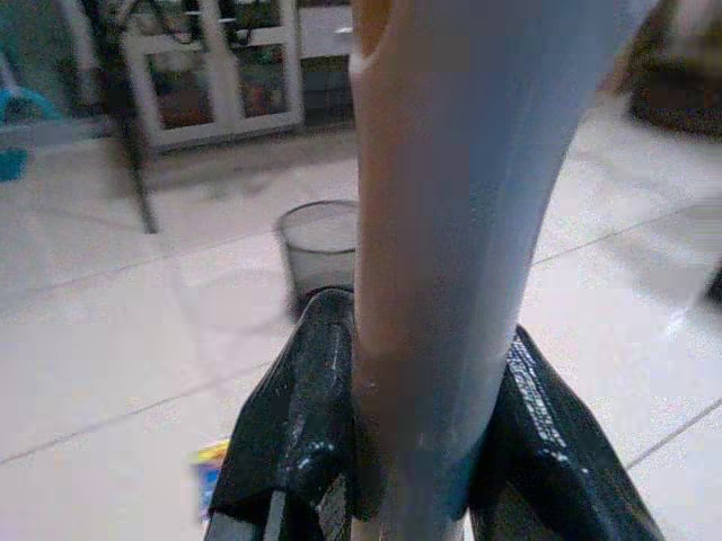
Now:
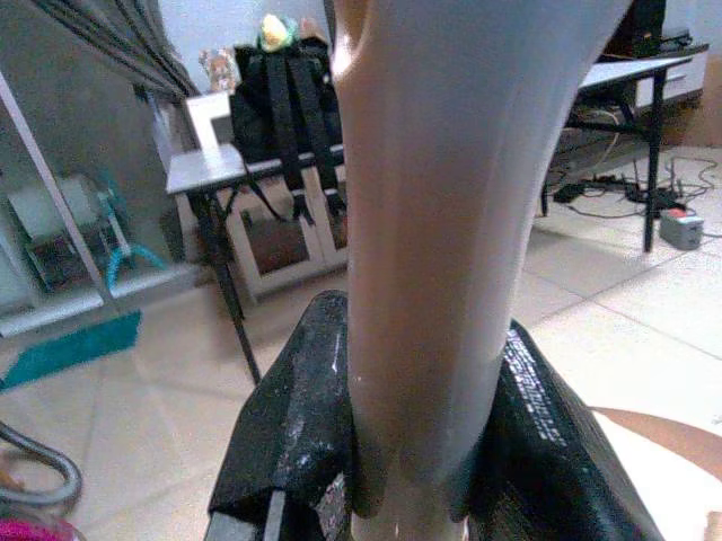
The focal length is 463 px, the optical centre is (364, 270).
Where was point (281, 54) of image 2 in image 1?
out of view
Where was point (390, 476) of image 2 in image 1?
on the gripper
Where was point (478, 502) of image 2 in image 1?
on the gripper
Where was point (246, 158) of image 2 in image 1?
out of view
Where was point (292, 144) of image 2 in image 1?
out of view
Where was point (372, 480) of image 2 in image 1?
on the gripper
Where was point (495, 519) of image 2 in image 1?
on the gripper
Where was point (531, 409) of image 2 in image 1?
on the gripper
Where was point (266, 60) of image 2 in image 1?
out of view
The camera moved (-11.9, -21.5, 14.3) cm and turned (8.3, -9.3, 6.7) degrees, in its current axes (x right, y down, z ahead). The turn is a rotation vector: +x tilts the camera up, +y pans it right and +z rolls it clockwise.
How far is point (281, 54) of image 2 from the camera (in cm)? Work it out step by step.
Same point in image 1: out of view, so can't triangulate
Depth ≈ 92.3 cm
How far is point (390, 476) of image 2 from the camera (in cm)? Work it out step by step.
Same point in image 1: it moves with the camera, so can't triangulate
Depth ≈ 6.3 cm
